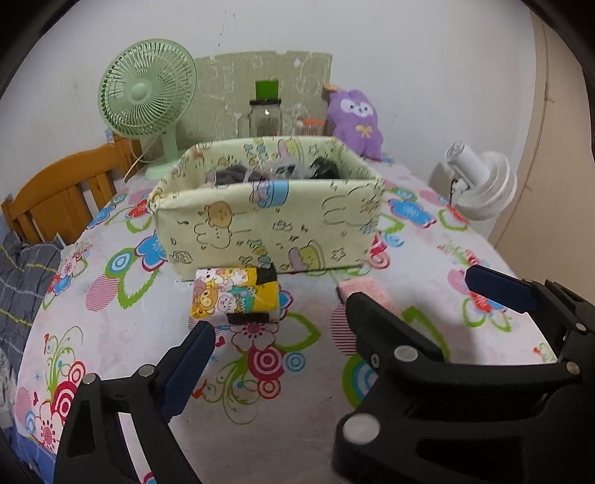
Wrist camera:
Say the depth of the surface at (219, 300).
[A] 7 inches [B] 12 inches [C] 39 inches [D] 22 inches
[A]
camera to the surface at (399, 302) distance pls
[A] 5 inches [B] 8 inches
[B]
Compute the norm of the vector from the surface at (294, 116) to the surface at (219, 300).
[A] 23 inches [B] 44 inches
[A]
